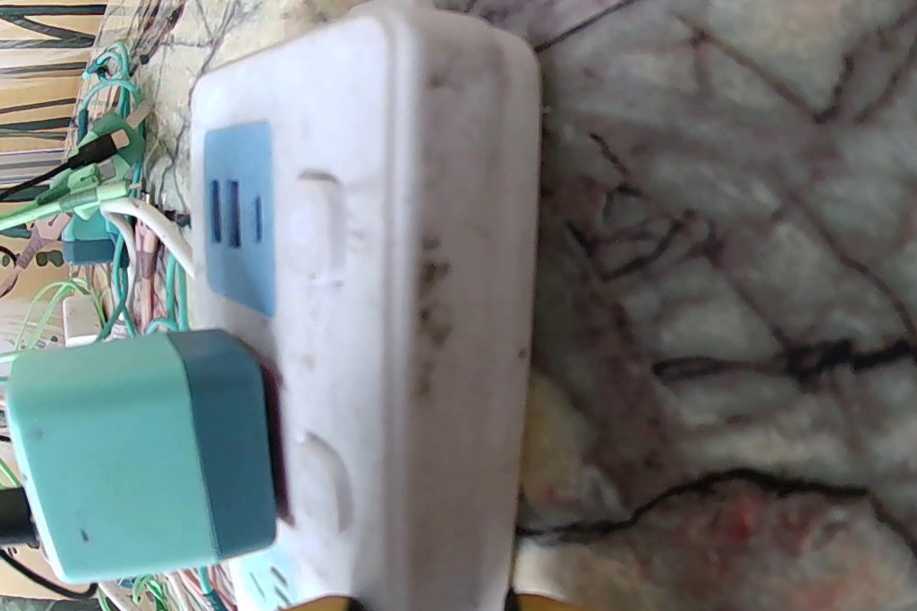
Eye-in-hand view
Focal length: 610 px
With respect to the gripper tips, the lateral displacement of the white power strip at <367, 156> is 0.011 m to the left.
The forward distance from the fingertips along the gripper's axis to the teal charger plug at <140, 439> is 0.005 m.
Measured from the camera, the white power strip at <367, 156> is 0.073 m away.
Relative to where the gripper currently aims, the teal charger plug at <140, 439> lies 0.050 m to the left and 0.022 m up.
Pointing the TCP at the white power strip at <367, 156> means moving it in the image up.
